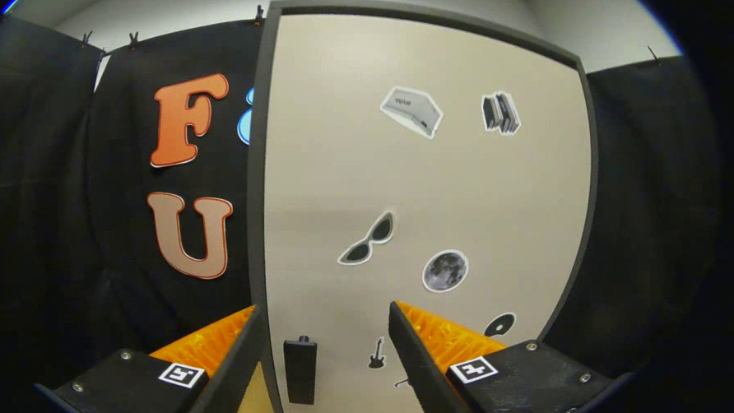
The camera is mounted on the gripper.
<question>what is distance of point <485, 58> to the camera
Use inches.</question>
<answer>Point <485, 58> lies at roughly 8.3 in from the camera.</answer>
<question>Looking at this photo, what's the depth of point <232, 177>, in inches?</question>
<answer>From where the picture was taken, point <232, 177> is about 23.6 in away.</answer>
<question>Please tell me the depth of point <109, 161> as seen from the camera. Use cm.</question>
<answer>Point <109, 161> lies at roughly 54.1 cm from the camera.</answer>
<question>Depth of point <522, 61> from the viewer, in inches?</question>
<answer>Seen from the camera, point <522, 61> lies at a depth of 8.5 in.</answer>
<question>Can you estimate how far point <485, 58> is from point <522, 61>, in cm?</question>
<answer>The straight-line distance between point <522, 61> and point <485, 58> is 5.4 cm.</answer>
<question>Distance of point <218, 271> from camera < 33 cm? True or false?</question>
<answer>false</answer>
